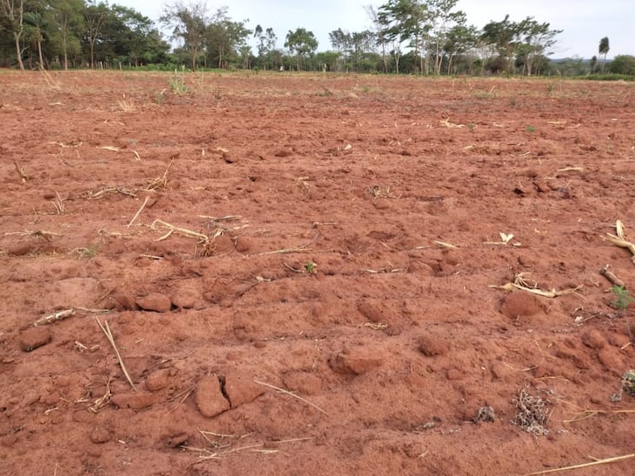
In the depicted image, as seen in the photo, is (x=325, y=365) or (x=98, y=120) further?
(x=98, y=120)

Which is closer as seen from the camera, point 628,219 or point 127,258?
point 127,258

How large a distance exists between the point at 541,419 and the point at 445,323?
27.5 inches

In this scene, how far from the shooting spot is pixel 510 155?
18.6 feet

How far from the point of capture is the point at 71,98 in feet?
34.3

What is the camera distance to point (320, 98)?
12.5m

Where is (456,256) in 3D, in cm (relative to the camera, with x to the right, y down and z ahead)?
(101, 13, 305)

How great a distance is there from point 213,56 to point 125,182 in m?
47.9

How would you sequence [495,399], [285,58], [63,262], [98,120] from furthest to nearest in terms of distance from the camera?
[285,58] > [98,120] > [63,262] > [495,399]

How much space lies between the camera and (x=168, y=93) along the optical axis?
469 inches

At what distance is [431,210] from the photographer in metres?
3.85

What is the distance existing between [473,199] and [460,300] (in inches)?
71.0

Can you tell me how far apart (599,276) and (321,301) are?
1.92 meters

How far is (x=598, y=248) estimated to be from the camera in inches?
126

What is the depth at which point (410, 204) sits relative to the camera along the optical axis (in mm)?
3992

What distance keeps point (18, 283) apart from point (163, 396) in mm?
1458

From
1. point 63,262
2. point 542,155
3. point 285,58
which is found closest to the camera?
point 63,262

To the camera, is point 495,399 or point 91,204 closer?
point 495,399

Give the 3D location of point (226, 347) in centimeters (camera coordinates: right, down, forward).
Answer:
(-48, 57, 222)

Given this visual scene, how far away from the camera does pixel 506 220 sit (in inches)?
144

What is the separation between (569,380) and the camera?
2.05 m

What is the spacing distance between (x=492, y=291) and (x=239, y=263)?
5.56 feet

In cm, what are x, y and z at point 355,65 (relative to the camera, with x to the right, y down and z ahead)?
(496, -2230, 5437)
